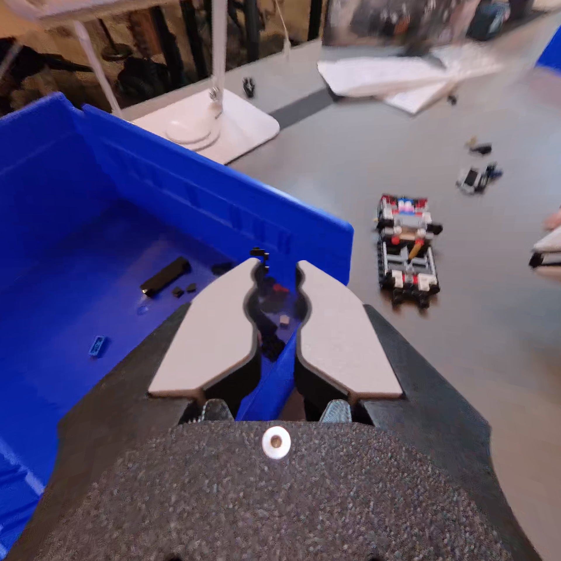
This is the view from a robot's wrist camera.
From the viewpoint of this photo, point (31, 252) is 23.6cm away.
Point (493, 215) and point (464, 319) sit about 14.9cm from each other.
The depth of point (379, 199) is 28.8cm.
